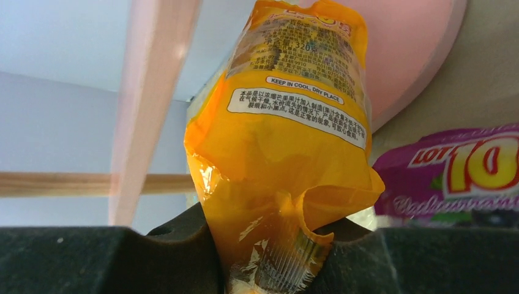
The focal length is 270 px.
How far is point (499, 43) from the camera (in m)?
0.163
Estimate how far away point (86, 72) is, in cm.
61.4
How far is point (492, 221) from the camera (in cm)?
11.2
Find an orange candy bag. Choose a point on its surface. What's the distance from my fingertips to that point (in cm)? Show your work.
Where the fingertips would meet: pixel (261, 178), depth ≈ 15.0 cm
Orange candy bag: pixel (294, 135), depth ≈ 7.6 cm
Ahead = object depth − fingertip depth = 7.6 − 15.0 = -7.4 cm
Right of the fingertips ≈ 1.0 cm
Down from the fingertips ≈ -2.0 cm
Distance = √(ahead² + right² + down²) = √((-7.4)² + 1.0² + (-2.0)²) = 7.7 cm
